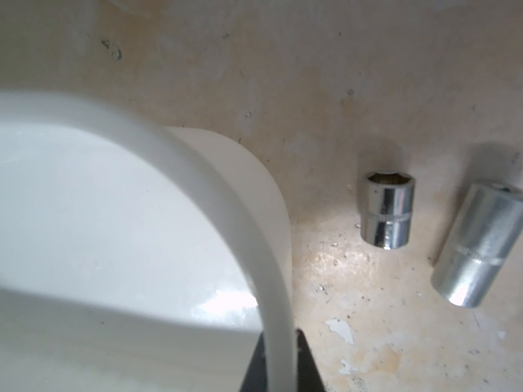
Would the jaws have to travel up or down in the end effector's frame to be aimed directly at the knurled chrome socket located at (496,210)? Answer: up
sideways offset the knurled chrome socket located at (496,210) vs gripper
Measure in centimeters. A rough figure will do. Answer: 8 centimeters right
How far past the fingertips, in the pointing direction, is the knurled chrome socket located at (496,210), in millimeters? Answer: 17 millimeters
